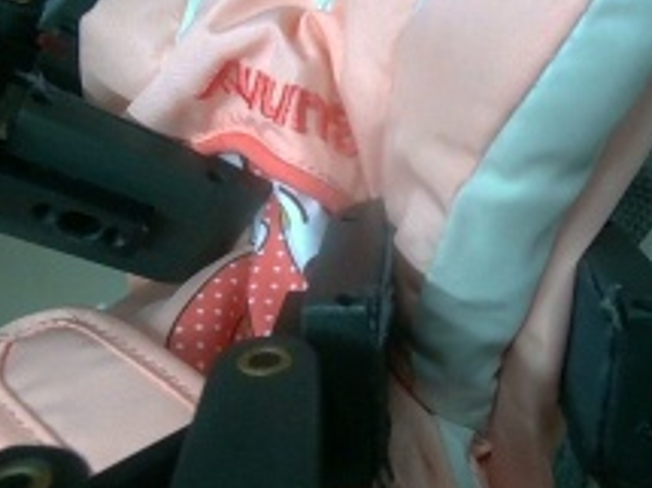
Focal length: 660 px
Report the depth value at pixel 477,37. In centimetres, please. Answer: 7.2 cm
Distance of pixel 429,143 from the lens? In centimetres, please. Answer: 7.9 cm
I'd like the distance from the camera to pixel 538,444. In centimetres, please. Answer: 8.8 cm
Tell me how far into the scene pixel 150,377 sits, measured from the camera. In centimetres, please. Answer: 8.9 cm
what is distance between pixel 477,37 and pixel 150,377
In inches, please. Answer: 2.3 in
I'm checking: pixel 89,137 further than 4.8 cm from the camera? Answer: yes
